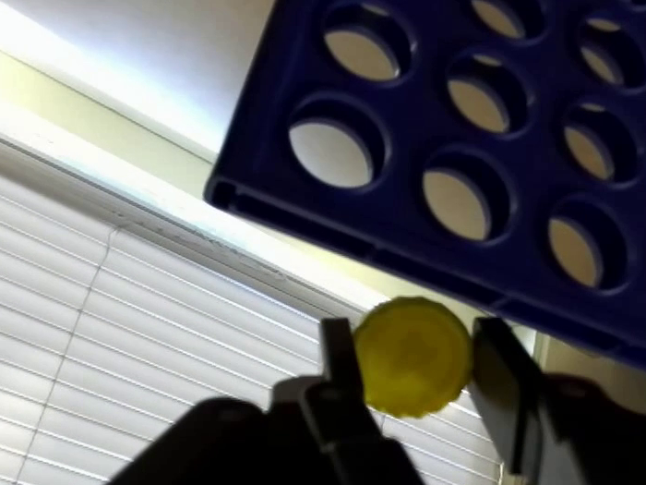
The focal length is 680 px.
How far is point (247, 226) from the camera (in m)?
0.70
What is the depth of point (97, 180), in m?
0.61
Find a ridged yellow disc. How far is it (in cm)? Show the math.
Position in the image: (412, 361)
Opposite edges: (404, 296), (425, 416)
Apparent size = √((425 − 404)² + (416 − 296)²) = 122 px
True size ≈ 2.8 cm
Distance from the camera = focal length × true size ÷ apparent size = 680 × 2.8 ÷ 122 = 15.6 cm
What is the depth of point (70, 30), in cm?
53.5
